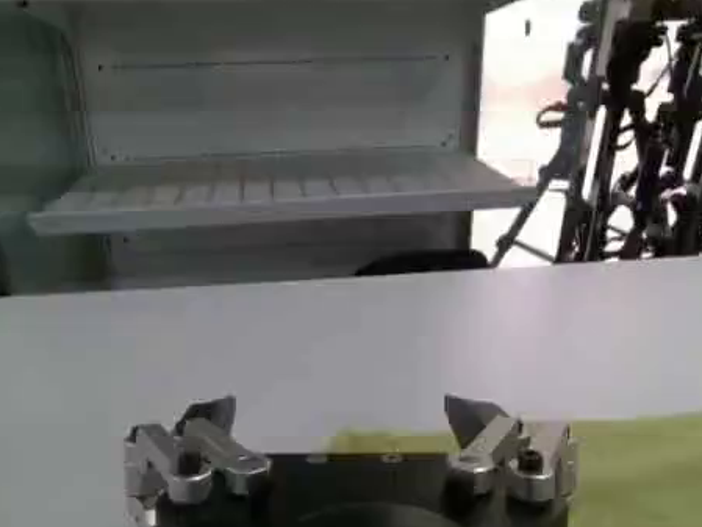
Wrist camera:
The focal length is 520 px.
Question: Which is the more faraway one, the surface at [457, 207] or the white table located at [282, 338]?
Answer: surface at [457, 207]

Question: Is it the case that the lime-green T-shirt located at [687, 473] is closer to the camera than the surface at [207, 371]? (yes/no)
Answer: yes

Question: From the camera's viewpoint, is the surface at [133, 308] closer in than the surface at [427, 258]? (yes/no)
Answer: yes

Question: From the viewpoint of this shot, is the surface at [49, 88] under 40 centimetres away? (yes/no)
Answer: no

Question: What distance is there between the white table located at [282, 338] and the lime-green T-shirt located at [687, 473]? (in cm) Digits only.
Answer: 24.5

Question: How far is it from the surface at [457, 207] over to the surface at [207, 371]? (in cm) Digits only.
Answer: 72.2

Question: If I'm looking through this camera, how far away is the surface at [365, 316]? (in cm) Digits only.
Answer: 40.1

